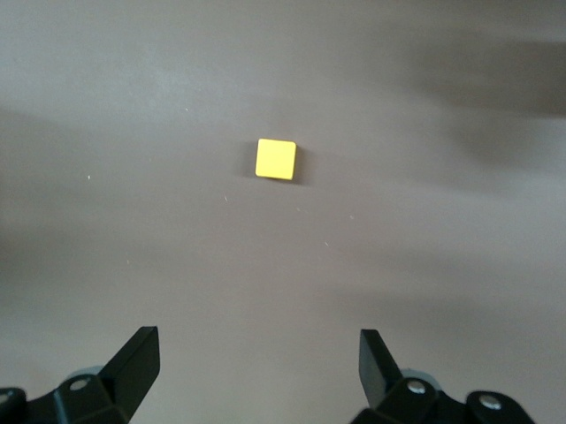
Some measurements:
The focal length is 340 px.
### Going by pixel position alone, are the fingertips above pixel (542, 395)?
Yes.

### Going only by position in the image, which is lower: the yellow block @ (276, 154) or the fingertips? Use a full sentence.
In the image, the fingertips appear lower than the yellow block @ (276, 154).

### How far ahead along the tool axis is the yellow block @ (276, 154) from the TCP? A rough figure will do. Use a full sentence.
Along the tool axis, the yellow block @ (276, 154) sits beyond the tool tip by 31 cm.

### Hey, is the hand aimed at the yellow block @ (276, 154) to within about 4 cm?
no

